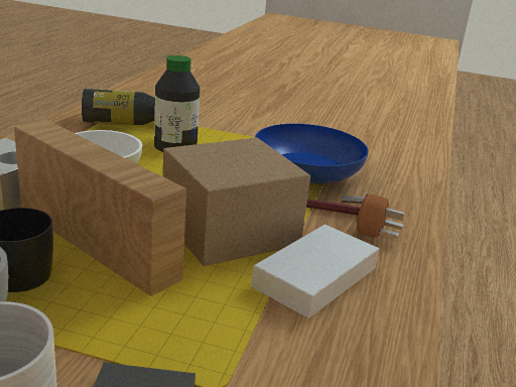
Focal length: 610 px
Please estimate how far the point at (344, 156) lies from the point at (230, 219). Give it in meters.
0.284 metres
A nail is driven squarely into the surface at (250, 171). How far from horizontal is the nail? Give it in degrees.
90 deg
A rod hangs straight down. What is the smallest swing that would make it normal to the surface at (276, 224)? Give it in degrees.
90 deg
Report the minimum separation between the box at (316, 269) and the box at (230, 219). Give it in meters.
0.012 metres
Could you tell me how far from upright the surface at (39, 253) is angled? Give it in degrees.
2 deg
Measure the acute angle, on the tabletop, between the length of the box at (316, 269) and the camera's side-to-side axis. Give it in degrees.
51 deg
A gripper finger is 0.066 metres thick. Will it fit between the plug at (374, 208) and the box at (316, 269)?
no
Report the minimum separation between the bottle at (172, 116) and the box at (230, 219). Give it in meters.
0.147 metres
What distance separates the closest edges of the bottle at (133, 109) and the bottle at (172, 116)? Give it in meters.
0.034 metres
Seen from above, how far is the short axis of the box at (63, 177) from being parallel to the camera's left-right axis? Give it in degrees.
52 deg
